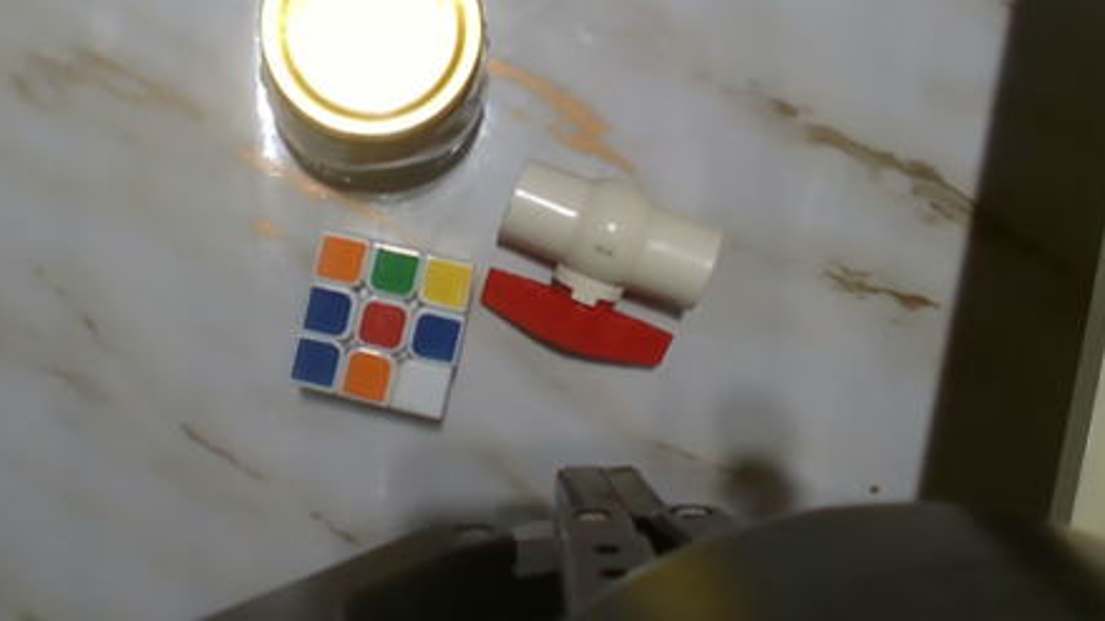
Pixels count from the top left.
Question: Is the colour cube located at column 386, row 302 less wide than 130 mm? (Y/N)
Answer: Y

Question: Tell me whether the colour cube located at column 386, row 302 needs to go down or up in the image to reach the gold-lidded jar.
Answer: Up

